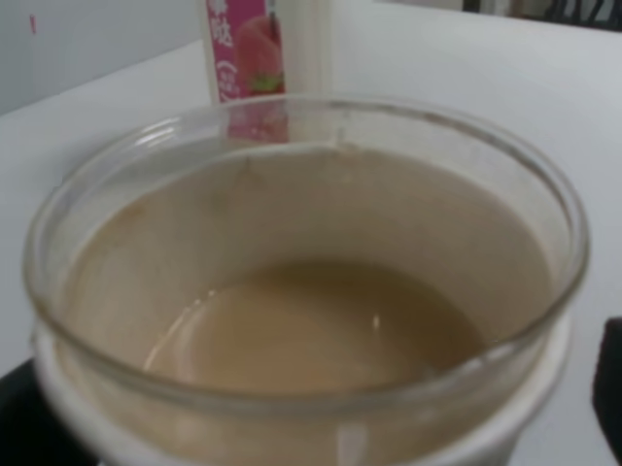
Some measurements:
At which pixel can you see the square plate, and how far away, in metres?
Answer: The camera can't see the square plate from here.
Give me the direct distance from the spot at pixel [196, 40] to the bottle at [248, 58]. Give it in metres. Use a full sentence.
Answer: The vector from the spot at pixel [196, 40] to the bottle at [248, 58] has a length of 0.193 m.
